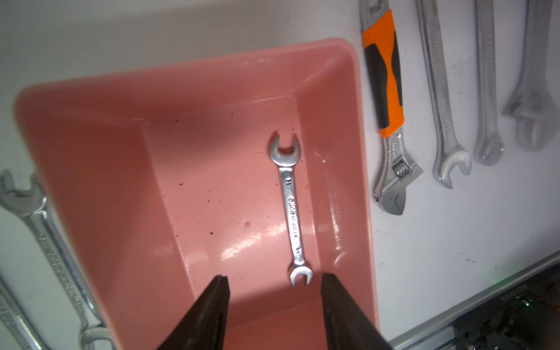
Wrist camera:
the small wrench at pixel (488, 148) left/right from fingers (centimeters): right: 24.8
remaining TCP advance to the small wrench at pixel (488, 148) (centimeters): 15.4
